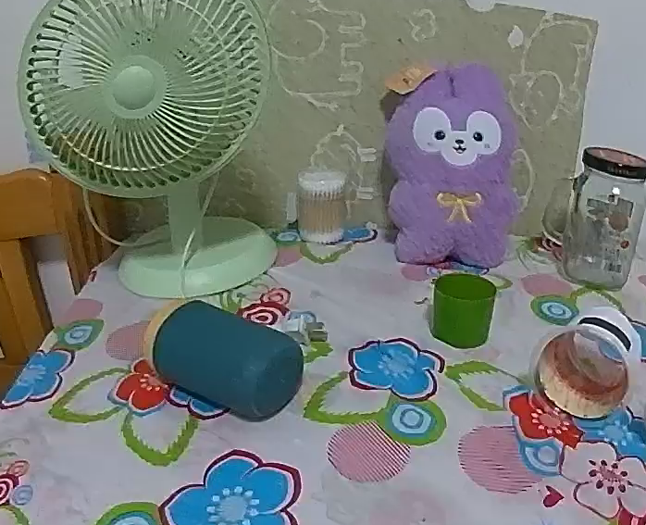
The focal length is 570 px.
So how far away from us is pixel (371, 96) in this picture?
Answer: 63.8 cm
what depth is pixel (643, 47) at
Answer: 58.1 cm
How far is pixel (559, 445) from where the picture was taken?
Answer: 34.6 cm
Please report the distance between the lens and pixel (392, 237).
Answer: 67.2 cm
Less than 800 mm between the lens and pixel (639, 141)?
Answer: Yes
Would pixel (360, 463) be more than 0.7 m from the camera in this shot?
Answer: No
